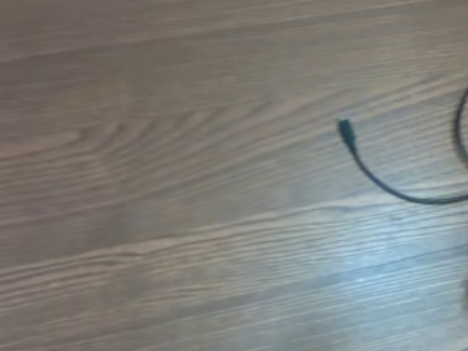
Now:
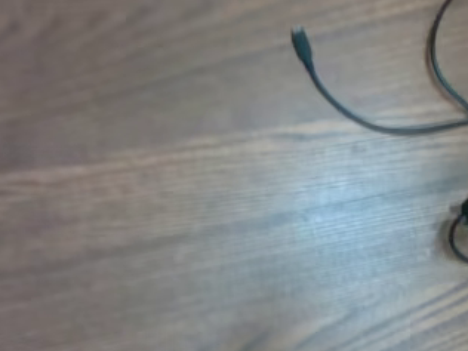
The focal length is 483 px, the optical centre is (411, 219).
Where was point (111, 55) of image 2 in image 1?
[194, 147]
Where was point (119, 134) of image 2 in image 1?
[199, 211]
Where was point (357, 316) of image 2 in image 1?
out of view
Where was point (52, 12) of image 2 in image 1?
[150, 115]
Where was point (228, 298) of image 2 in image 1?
[286, 349]
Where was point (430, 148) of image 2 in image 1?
[457, 215]
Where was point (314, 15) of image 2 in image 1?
[357, 105]
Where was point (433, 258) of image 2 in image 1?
[462, 312]
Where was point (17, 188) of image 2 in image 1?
[120, 259]
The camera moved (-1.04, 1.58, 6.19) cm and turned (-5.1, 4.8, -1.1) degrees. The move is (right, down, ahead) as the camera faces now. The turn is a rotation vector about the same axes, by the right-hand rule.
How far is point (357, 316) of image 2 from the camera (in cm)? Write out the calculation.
In image 1: out of view, so can't triangulate
Depth by eye ≈ 39.8 cm
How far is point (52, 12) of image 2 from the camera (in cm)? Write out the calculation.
In image 1: (150, 115)
Lens distortion: too large to triangulate
Depth by eye ≈ 38.0 cm
